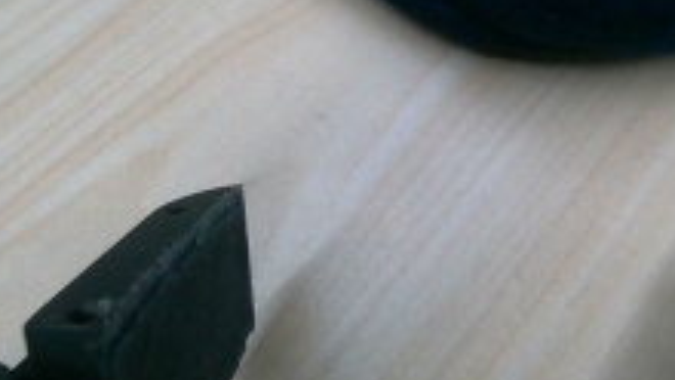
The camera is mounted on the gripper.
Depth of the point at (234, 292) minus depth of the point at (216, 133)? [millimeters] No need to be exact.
-43 millimetres.
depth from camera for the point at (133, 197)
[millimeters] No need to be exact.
130 millimetres.
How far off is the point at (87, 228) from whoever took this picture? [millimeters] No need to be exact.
129 millimetres.
